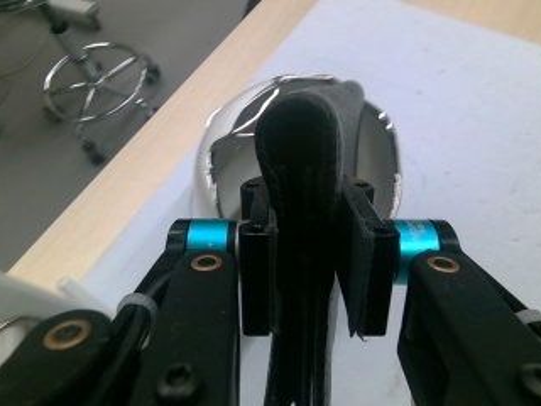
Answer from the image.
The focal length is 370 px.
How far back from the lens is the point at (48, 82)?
116 centimeters from the camera.
